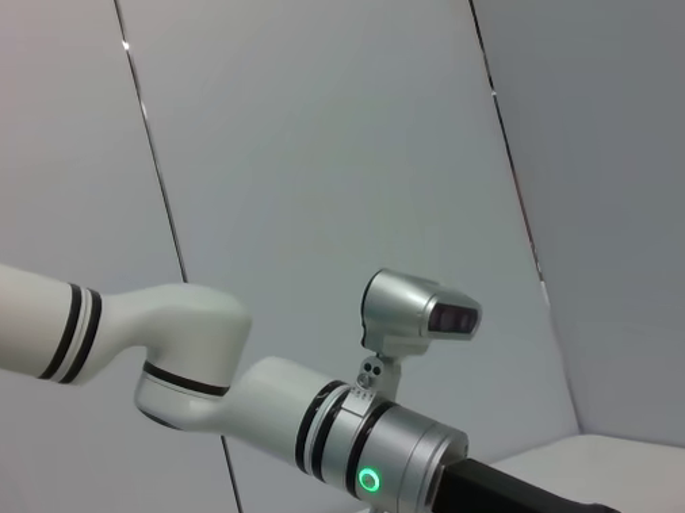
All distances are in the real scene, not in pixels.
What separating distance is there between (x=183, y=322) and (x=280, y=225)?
0.390 metres

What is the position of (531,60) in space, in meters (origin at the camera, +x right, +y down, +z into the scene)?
(0.207, -0.215, 0.892)

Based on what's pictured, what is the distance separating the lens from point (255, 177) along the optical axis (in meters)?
0.886

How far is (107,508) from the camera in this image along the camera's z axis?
808 millimetres

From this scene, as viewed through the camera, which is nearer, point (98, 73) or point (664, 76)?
point (664, 76)

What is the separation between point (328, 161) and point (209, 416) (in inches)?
17.76

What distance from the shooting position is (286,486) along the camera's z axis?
0.864 m

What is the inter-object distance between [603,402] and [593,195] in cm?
23.9

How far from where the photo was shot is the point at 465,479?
46.3 centimetres

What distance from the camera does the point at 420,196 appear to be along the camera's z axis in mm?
937

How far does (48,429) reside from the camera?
0.800 m

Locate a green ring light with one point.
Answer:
(370,479)

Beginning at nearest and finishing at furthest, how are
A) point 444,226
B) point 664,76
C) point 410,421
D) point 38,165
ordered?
point 410,421 → point 664,76 → point 38,165 → point 444,226

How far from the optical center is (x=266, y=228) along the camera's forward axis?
885 mm

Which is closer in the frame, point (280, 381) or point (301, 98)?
point (280, 381)

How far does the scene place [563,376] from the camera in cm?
96.6

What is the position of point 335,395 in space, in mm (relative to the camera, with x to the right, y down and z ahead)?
(-4, 85, 503)

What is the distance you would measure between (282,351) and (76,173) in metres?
0.276
